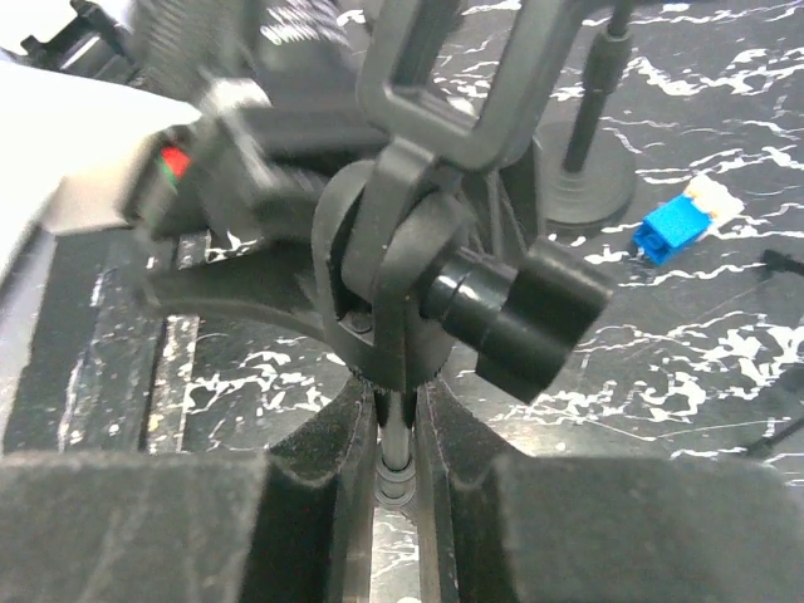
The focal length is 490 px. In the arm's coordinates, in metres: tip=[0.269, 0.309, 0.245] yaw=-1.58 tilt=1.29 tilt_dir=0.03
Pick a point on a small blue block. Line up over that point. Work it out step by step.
Small blue block: at (671, 226)
Spot straight below the gripper: (397, 371)
Gap right in the picture ~ 0.184 m
Gap up in the picture ~ 0.163 m
Picture right, in the arm's axes = (cos(yaw), sin(yaw)) = (cos(-1.58), sin(-1.58)) = (-0.009, -1.000)
Picture up, in the arm's axes = (-sin(yaw), cos(yaw)) = (1.000, -0.009)
Move = gap right * picture right + gap up * picture up = 0.184 * (-0.009, -1.000) + 0.163 * (1.000, -0.009) = (0.161, -0.185) m
Goal = tip + move = (0.269, 0.309) + (0.161, -0.185) = (0.430, 0.124) m
Length of the move = sqrt(0.161**2 + (-0.185)**2) = 0.245 m
Already lined up (within 0.02 m)? 0.245 >= 0.02, so no
